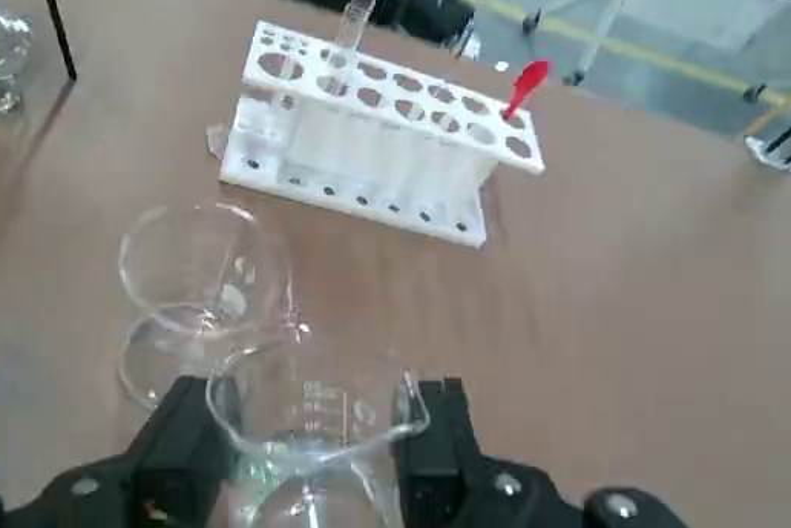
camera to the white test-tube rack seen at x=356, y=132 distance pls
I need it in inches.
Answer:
17.0 in.
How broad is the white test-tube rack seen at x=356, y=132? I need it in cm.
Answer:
11.7 cm.
